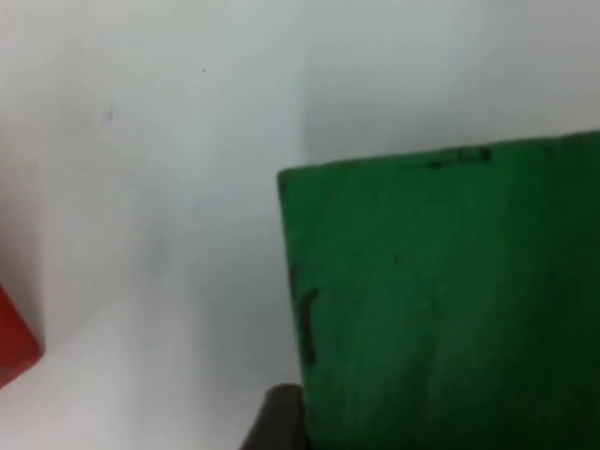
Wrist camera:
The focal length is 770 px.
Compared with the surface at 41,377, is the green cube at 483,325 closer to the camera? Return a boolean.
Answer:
true
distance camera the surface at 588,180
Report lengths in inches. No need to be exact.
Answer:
4 in or so.
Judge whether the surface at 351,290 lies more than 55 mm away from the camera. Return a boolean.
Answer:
true
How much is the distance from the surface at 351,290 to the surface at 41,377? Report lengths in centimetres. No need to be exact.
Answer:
I'd say 9 cm.
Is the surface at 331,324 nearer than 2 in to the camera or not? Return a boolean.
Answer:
false
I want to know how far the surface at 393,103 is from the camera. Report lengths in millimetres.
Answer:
Around 154 mm.
